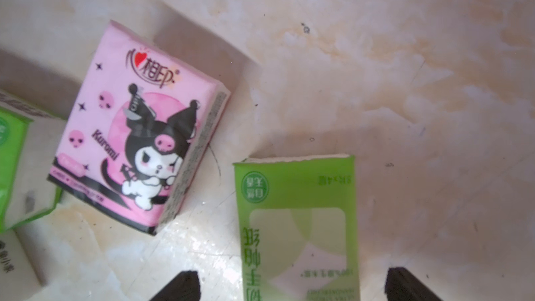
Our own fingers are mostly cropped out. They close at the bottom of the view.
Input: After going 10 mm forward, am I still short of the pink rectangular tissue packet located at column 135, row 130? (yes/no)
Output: yes
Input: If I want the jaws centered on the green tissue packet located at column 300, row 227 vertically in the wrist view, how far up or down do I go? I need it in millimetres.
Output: 25 mm up
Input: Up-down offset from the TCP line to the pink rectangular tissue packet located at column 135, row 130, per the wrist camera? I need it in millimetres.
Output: 57 mm up
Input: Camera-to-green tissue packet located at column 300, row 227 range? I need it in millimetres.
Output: 90 mm
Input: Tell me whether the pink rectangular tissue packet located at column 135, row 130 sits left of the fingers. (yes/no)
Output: yes
